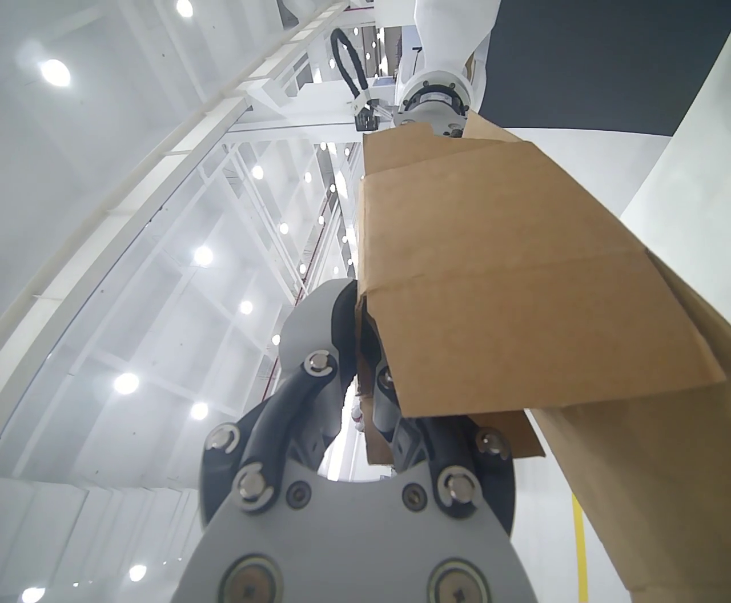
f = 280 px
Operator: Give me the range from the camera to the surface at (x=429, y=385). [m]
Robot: 0.069 m
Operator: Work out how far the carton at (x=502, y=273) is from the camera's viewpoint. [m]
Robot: 0.081 m
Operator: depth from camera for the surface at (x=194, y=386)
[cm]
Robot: 509.3 cm
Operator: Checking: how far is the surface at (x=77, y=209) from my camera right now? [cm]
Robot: 338.0 cm
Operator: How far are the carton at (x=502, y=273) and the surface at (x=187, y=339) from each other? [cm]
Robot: 582.1 cm
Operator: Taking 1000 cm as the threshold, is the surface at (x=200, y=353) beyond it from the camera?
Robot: No
